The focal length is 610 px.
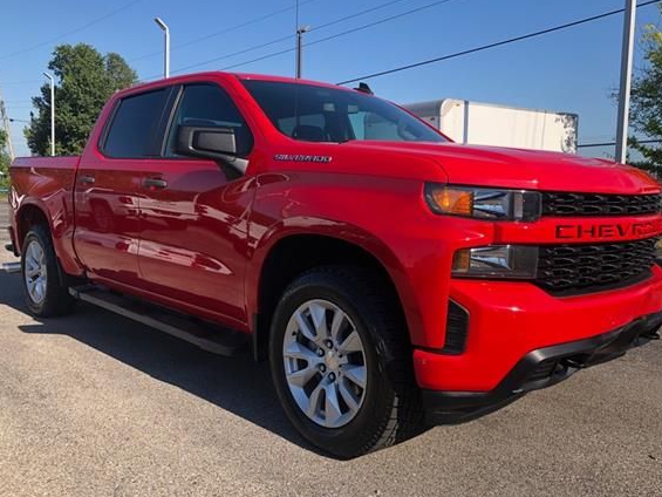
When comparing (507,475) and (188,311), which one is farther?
(188,311)

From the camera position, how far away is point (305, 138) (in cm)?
346

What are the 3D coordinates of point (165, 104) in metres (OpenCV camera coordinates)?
(-1.15, -1.00, 4.27)

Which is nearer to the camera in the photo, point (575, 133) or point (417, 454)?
point (417, 454)

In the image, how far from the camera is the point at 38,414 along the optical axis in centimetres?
349

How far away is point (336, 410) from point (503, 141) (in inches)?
460

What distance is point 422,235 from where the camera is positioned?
2470 millimetres

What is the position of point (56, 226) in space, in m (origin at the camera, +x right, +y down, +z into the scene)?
(-2.35, -0.19, 5.30)

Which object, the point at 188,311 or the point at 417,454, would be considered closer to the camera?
the point at 417,454

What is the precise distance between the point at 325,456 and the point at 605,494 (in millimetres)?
1239

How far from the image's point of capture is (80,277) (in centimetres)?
528

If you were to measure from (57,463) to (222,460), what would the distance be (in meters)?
0.76

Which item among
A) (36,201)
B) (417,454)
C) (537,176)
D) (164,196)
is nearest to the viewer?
(537,176)

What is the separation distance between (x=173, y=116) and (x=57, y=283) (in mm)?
2273

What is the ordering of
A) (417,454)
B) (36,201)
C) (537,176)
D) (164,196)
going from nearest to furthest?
(537,176) < (417,454) < (164,196) < (36,201)

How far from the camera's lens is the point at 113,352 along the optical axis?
4.69 m

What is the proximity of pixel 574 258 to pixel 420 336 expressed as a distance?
0.76 metres

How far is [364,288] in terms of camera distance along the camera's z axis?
2765 millimetres

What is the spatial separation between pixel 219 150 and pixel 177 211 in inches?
27.4

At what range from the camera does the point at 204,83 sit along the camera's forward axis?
395 cm

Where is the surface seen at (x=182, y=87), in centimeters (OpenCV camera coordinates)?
(-101, -109, 417)

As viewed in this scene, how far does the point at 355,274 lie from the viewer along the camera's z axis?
2.84m

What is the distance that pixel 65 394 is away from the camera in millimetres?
3796
